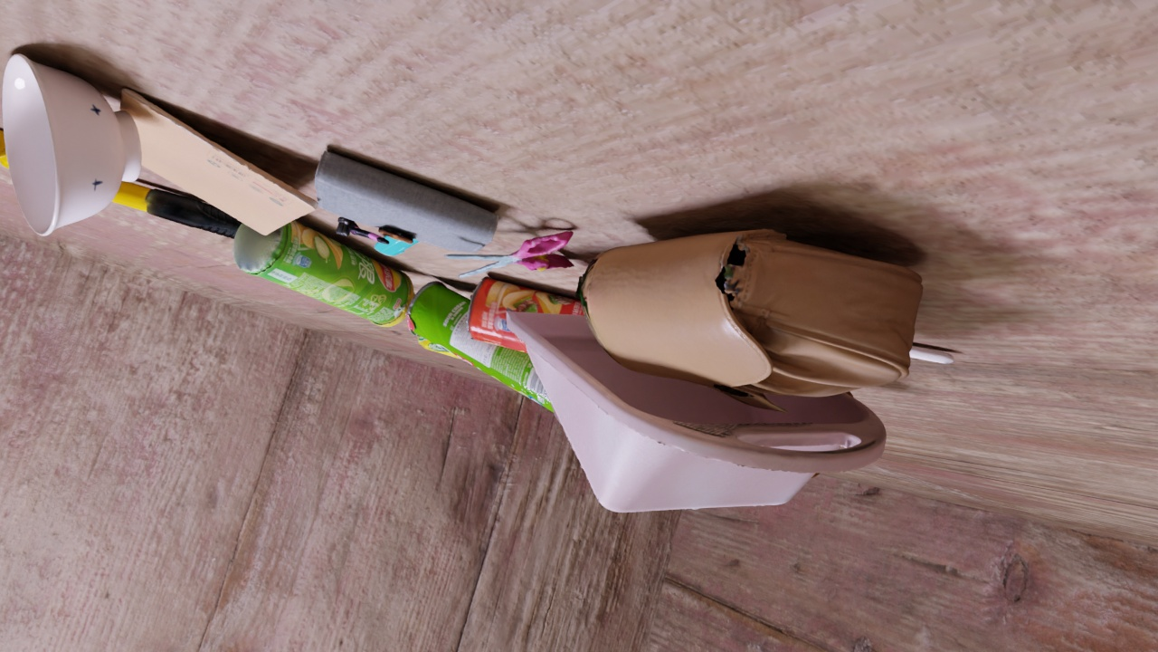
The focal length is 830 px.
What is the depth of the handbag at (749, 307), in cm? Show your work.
Opposite edges: (580, 278), (909, 368)
Real size across the view ≈ 21.0 cm
Size in pixels = √((909 − 580)² + (368 − 278)²) = 341 px
Depth = focal length × real size / size in pixels = 830 × 21.0 / 341 = 51.1 cm
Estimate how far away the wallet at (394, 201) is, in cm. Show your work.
Opposite edges: (314, 177), (492, 238)
Real size across the view ≈ 14.2 cm
Size in pixels = √((492 − 314)² + (238 − 177)²) = 188 px
Depth = focal length × real size / size in pixels = 830 × 14.2 / 188 = 62.7 cm
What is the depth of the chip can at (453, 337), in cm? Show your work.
Opposite edges: (408, 321), (552, 407)
Real size across the view ≈ 19.2 cm
Size in pixels = √((552 − 408)² + (407 − 321)²) = 168 px
Depth = focal length × real size / size in pixels = 830 × 19.2 / 168 = 94.9 cm
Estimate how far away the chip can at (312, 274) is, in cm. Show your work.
Opposite edges: (235, 232), (410, 302)
Real size across the view ≈ 20.6 cm
Size in pixels = √((410 − 235)² + (302 − 232)²) = 188 px
Depth = focal length × real size / size in pixels = 830 × 20.6 / 188 = 90.9 cm
